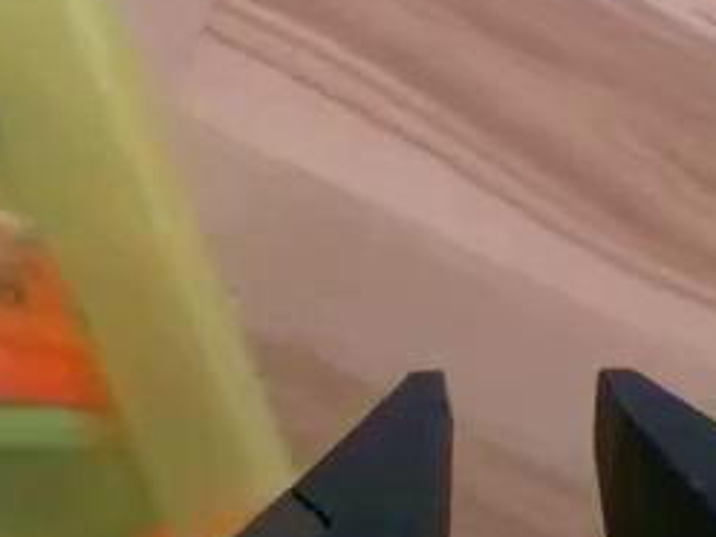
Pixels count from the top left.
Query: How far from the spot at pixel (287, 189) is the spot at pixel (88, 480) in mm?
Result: 71 mm
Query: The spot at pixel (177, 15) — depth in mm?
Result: 200 mm
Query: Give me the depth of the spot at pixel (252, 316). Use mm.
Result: 200 mm
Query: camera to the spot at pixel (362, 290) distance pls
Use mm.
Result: 206 mm
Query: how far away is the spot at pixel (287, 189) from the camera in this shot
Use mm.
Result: 203 mm
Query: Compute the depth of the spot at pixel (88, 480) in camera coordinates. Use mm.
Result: 188 mm
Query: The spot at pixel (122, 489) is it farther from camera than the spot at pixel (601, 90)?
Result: no
